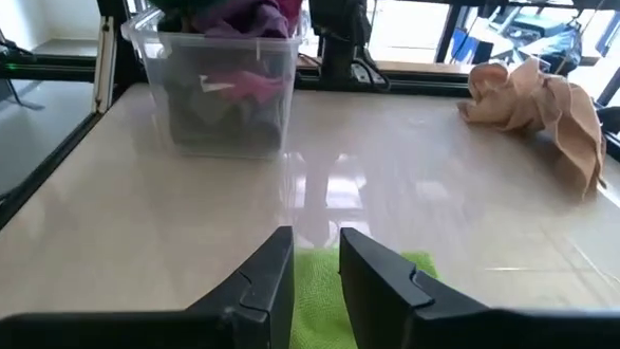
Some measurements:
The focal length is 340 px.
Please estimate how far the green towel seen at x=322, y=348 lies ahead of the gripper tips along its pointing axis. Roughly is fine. 0.08 m
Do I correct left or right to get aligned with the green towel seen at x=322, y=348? right
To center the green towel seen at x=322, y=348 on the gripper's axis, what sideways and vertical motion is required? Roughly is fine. right 0.01 m / down 0.13 m
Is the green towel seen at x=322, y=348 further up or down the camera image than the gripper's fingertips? down
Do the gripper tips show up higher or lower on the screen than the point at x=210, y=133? lower
